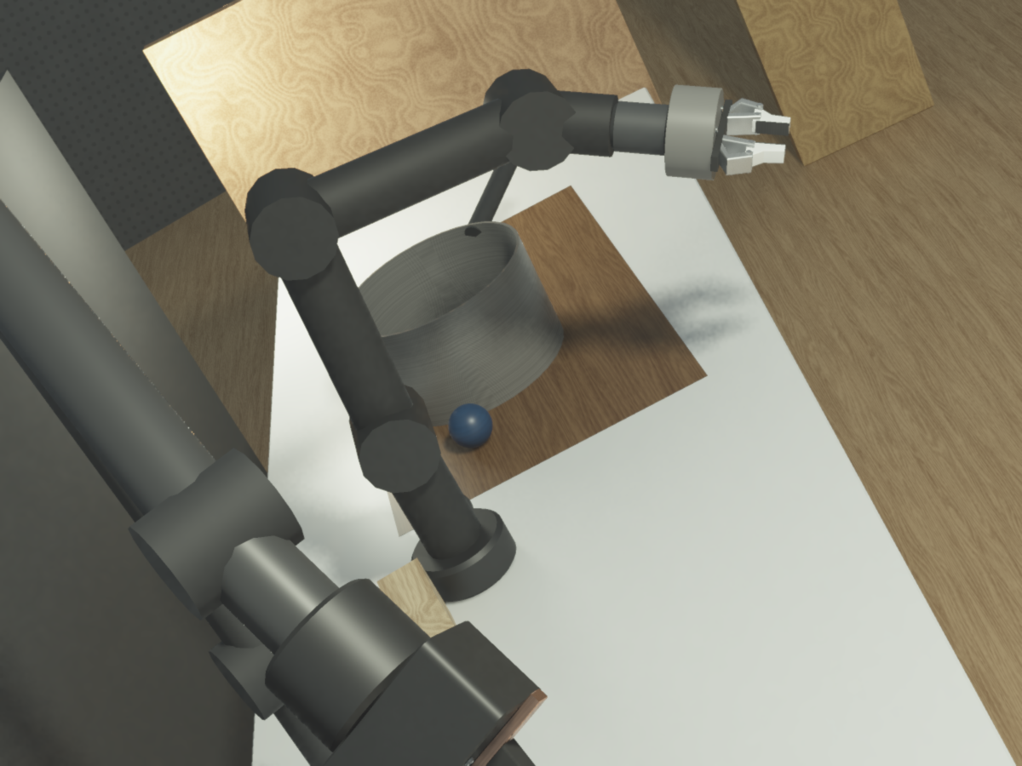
Is the ball seen at (x=470, y=425) small enough across to fit a 7.9 centimeters opening? Answer yes or no.
Yes.
Give the 3D distance separating the ball seen at (x=470, y=425) and the pot seen at (x=476, y=333). Answer in a sentence.
Measured in 3D, the distance from the ball seen at (x=470, y=425) to the pot seen at (x=476, y=333) is 10 centimeters.
